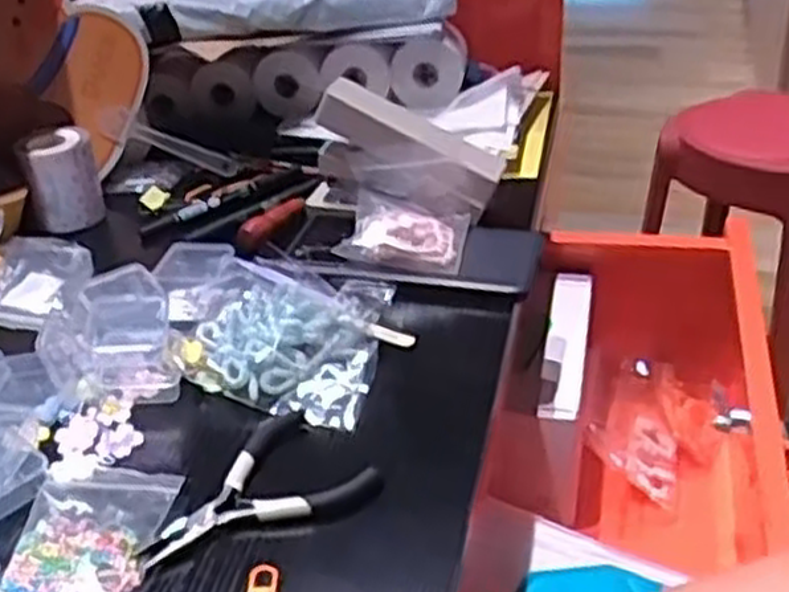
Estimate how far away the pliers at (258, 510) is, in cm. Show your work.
Opposite edges: (136, 555), (380, 479)
True size across the view ≈ 11.9 cm
Size in pixels = sqrt((380 - 136)^2 + (555 - 479)^2) = 256 px
Focal length ≈ 970 px
Depth = focal length * true size / size in pixels = 970 * 11.9 / 256 = 45.1 cm
